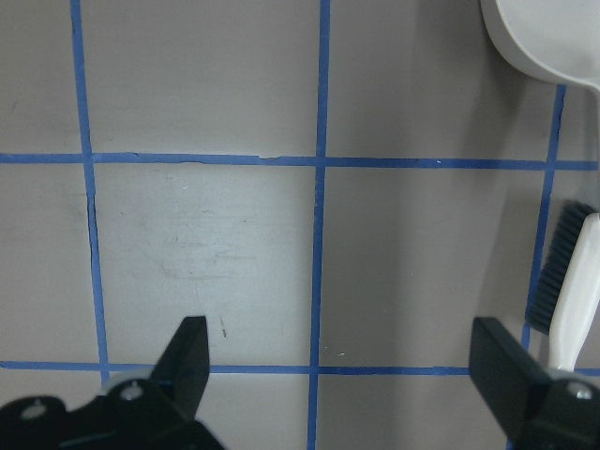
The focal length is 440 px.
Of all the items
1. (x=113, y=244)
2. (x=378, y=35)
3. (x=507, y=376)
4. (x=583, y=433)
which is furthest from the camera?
(x=113, y=244)

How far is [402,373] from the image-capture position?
19.79 inches

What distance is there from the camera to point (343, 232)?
468mm

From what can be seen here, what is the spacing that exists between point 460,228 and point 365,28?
8.92 inches

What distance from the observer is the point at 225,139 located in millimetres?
447

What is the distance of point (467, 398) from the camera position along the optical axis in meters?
0.510

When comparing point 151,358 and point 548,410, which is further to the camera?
point 151,358

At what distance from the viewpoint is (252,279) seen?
47.8 centimetres

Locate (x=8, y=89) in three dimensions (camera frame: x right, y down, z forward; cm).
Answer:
(-29.7, -13.4, 43.4)

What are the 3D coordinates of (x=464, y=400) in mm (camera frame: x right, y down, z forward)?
(183, 207, 511)

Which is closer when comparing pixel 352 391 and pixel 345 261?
pixel 345 261

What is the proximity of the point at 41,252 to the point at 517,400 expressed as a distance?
1.612 ft

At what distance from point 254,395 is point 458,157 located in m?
0.348

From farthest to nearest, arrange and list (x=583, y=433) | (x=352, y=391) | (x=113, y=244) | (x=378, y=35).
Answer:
1. (x=352, y=391)
2. (x=113, y=244)
3. (x=378, y=35)
4. (x=583, y=433)

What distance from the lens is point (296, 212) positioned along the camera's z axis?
1.519ft

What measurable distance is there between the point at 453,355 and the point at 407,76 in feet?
1.020

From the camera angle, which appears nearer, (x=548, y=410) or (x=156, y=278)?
(x=548, y=410)

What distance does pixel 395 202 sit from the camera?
1.516 feet

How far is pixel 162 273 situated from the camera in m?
0.475

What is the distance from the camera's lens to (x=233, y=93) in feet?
1.436

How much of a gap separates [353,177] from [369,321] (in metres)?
0.162

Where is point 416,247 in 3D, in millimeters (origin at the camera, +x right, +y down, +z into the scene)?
(118, 26, 473)

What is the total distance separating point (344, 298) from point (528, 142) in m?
0.252
